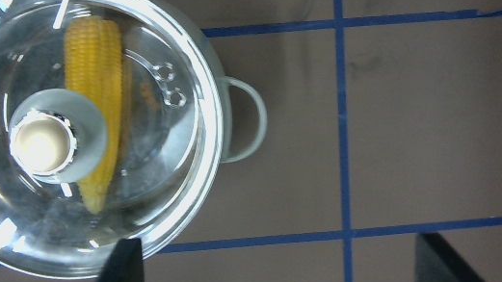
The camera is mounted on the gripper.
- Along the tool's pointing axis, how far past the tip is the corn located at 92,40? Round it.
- ~0.24 m.
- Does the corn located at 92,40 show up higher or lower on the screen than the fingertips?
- Higher.
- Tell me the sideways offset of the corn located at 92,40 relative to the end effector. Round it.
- 0.14 m left.
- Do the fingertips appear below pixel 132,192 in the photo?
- Yes.
